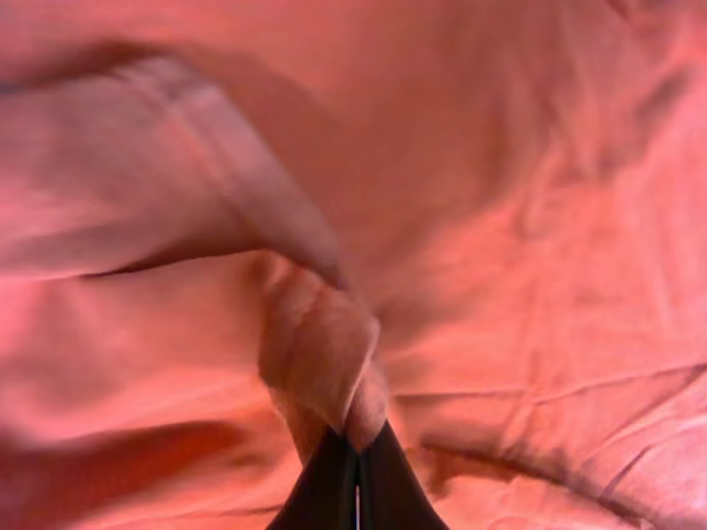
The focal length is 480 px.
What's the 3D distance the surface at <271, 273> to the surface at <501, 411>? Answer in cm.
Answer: approx. 11.8 centimeters
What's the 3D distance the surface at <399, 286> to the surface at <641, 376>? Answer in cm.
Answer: approx. 14.0 centimeters
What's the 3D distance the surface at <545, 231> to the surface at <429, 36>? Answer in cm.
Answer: approx. 9.0 centimeters
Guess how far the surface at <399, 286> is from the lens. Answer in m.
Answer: approx. 0.179 meters
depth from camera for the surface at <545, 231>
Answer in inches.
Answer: approx. 7.7 inches
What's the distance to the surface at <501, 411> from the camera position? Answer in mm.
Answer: approx. 204 millimeters
